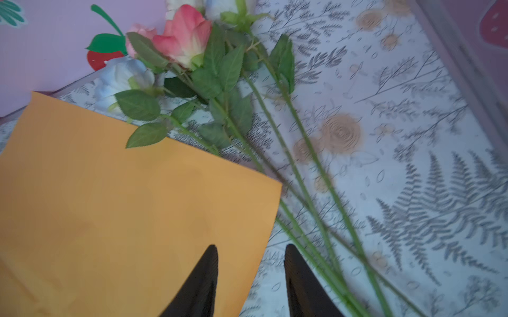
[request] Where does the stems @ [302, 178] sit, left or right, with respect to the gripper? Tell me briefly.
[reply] The stems @ [302, 178] is positioned to the gripper's right.
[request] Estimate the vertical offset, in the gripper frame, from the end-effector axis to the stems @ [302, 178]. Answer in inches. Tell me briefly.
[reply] Go 1.1 in down.
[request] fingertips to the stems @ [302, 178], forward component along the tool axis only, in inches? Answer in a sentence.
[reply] Along where the gripper points, the separation between its tips and the stems @ [302, 178] is 4.2 in.
